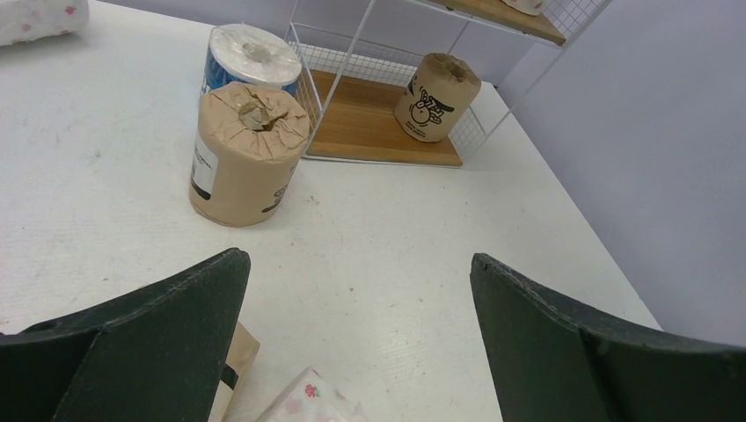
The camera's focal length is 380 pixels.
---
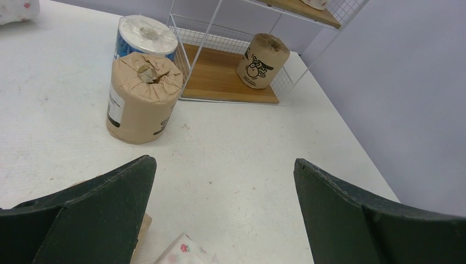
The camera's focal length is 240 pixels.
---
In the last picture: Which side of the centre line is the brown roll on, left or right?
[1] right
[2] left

2

